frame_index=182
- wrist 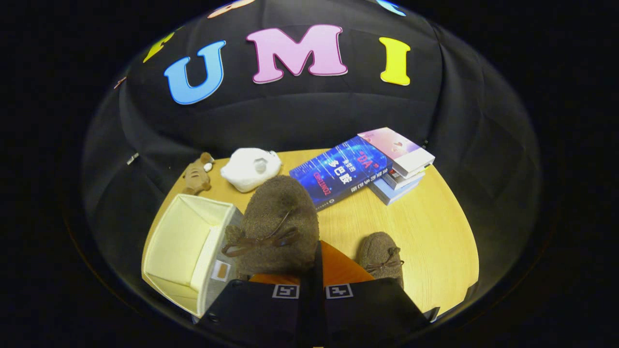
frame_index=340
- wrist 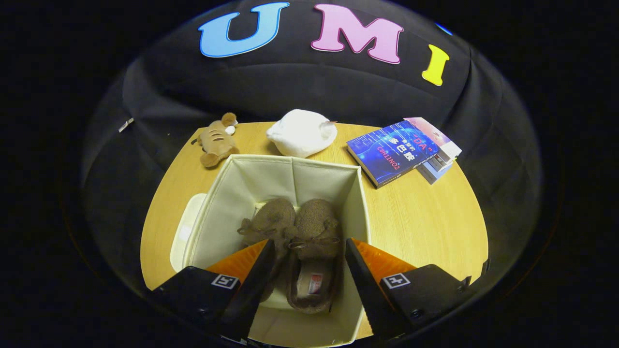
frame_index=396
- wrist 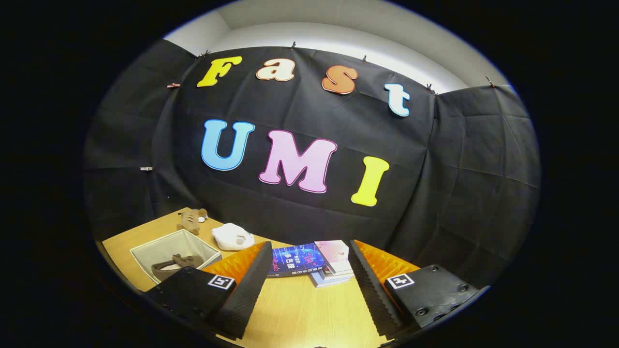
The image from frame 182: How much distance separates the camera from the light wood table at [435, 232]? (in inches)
12.3
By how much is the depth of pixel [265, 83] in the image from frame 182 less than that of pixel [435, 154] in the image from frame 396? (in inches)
13.4
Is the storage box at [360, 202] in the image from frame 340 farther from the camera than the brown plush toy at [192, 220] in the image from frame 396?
No
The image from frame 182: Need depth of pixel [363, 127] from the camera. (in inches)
26.8
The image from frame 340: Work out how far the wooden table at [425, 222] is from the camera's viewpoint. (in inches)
13.0
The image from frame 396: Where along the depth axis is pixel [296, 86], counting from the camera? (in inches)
28.6
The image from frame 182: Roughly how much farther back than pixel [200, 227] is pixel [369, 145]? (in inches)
5.1
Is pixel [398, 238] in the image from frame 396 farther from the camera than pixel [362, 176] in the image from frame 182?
Yes
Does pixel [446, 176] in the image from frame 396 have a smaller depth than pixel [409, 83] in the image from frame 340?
No
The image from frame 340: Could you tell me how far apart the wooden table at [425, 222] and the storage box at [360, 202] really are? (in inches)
11.8
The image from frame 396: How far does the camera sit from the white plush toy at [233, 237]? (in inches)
21.9
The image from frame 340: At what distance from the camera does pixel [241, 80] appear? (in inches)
16.8
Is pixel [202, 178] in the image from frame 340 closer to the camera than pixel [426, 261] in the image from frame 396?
Yes
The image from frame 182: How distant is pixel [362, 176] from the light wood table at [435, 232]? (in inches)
10.9
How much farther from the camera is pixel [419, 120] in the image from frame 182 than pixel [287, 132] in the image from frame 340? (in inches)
12.7
